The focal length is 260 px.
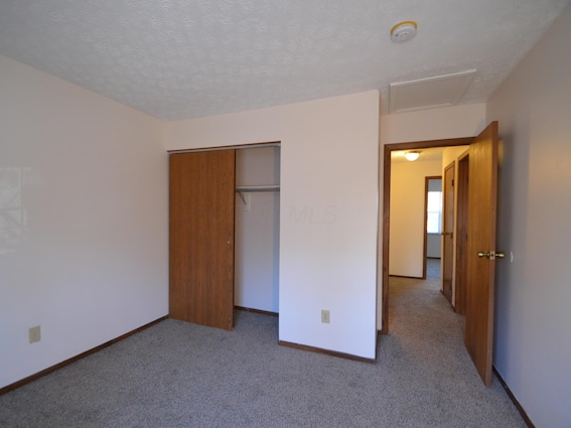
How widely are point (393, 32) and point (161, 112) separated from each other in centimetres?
242

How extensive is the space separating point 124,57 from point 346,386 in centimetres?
296

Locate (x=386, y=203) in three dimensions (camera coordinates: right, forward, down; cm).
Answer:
(109, 294, -11)

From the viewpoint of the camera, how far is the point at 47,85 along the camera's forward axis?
6.73ft

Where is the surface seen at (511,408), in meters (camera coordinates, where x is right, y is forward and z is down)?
(1.53, 1.88, 1.33)

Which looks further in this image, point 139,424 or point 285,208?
point 285,208

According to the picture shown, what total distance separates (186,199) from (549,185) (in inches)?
124

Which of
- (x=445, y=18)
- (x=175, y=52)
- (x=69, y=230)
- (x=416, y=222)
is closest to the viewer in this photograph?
(x=445, y=18)

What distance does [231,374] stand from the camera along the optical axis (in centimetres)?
217

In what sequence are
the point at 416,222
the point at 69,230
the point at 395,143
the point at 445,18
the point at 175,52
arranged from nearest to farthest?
the point at 445,18 → the point at 175,52 → the point at 69,230 → the point at 395,143 → the point at 416,222

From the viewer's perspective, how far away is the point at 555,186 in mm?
1547

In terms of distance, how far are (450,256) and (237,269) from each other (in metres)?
3.46

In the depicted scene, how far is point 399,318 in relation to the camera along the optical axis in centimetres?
340

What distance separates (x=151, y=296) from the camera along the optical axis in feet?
10.1

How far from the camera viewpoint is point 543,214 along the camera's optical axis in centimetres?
166

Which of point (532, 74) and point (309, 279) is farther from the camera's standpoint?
point (309, 279)

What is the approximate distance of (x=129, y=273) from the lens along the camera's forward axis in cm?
278

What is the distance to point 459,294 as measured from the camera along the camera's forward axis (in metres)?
3.63

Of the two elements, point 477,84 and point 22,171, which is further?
point 477,84

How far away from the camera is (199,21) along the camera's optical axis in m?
1.49

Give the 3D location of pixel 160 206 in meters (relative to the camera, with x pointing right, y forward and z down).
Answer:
(-1.55, 3.18, -0.09)

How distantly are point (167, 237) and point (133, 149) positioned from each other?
113cm

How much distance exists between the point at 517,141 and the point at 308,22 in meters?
1.74
